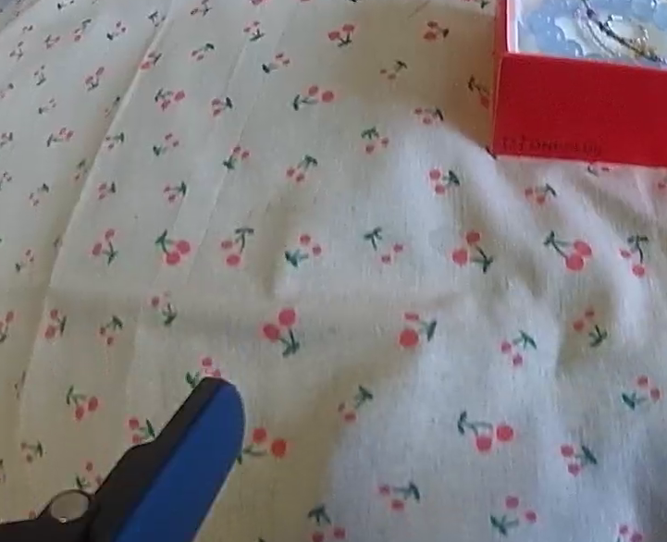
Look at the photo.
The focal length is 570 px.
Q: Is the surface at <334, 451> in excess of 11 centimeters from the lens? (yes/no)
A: yes
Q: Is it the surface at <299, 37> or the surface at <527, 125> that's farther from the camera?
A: the surface at <299, 37>
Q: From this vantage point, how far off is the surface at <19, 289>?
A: 25.2 centimeters
